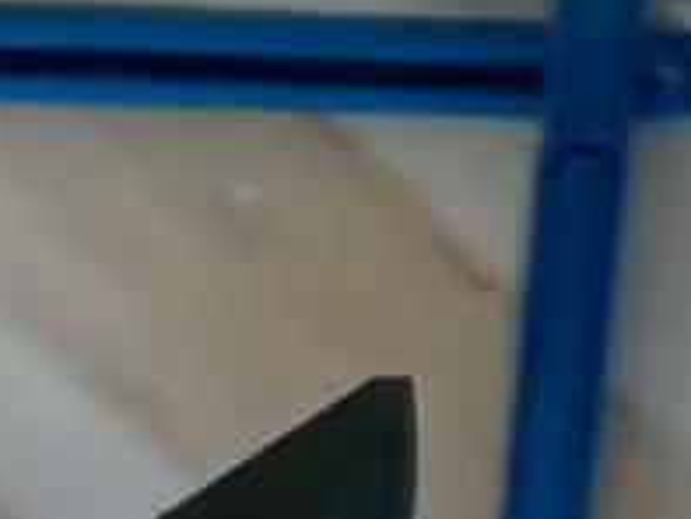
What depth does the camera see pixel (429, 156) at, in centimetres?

13.9 cm

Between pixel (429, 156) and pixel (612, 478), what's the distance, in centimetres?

4.6 cm

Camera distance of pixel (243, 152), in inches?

5.7 in

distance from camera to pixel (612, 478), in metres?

0.139 m

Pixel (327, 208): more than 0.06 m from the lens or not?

yes

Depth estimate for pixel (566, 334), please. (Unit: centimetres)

12.7 cm

